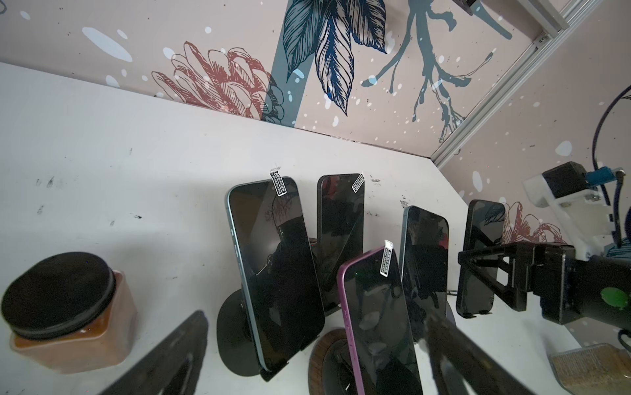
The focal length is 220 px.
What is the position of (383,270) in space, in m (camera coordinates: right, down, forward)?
(0.061, 0.065, 0.198)

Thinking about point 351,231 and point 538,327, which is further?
point 538,327

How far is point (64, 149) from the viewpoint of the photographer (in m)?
0.285

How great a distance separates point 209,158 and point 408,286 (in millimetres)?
348

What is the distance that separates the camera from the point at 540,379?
0.359m

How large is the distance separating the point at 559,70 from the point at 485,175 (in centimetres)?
28.6

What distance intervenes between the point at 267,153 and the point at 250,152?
0.034 metres

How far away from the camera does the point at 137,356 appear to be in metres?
0.194

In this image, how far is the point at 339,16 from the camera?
0.453m

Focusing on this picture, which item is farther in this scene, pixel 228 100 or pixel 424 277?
pixel 228 100

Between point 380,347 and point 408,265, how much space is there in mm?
106

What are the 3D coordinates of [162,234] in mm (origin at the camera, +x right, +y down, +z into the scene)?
(-183, 47, 267)

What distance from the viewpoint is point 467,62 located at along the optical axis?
59.4 centimetres

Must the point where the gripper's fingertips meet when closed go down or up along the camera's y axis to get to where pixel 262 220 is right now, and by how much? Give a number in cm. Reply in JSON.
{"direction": "up", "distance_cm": 2.8}

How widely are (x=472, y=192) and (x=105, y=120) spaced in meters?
0.931

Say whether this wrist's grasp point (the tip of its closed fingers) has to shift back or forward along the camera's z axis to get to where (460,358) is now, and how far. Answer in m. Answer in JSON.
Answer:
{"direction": "back", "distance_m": 0.022}

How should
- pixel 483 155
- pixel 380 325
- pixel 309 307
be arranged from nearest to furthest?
pixel 380 325 → pixel 309 307 → pixel 483 155

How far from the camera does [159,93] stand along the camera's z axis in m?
0.451

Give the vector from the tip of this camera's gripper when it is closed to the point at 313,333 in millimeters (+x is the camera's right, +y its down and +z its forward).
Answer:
(0, 74, 117)

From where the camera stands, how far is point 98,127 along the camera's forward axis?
325 mm

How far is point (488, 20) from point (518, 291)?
1.976 feet

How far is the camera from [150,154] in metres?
0.332

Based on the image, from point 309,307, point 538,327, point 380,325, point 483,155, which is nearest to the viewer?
point 380,325

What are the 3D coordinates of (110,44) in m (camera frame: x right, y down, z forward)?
(-0.352, -0.238, 0.383)

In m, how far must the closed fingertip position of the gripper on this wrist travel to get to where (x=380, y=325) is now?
0.121

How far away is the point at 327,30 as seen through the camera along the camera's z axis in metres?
0.464

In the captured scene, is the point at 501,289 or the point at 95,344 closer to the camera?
the point at 95,344
